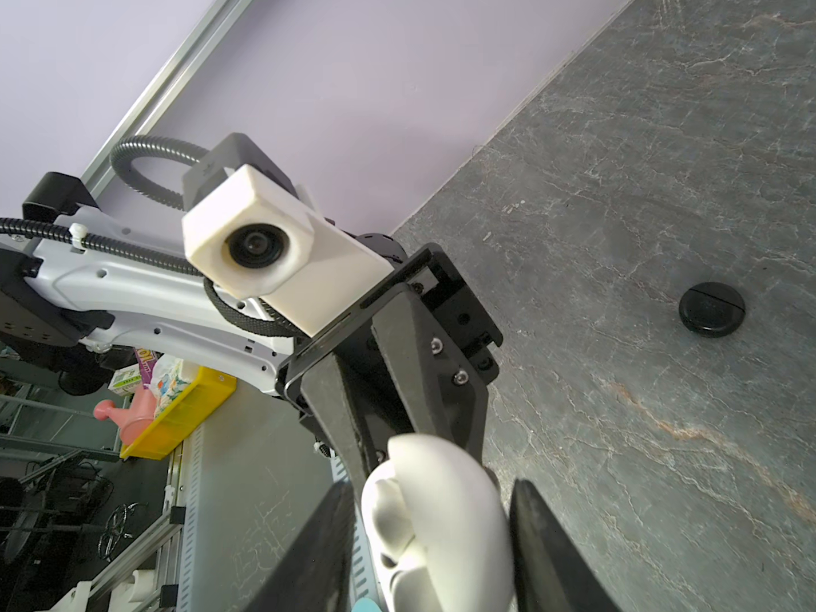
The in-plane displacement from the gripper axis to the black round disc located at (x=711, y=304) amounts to 25.8 cm right and 8.6 cm down.
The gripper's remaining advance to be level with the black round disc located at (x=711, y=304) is 23.9 cm.
